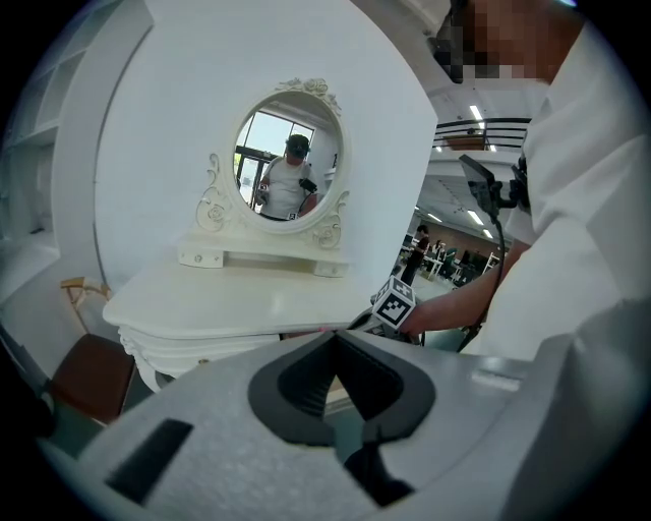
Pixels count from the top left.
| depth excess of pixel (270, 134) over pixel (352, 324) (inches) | 5.0 |
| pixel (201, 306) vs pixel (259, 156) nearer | pixel (201, 306) |
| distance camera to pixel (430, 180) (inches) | 118.9 |
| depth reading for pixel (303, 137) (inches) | 22.9 |
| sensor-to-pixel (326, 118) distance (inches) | 21.9 |
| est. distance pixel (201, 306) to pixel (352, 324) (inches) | 16.4 |
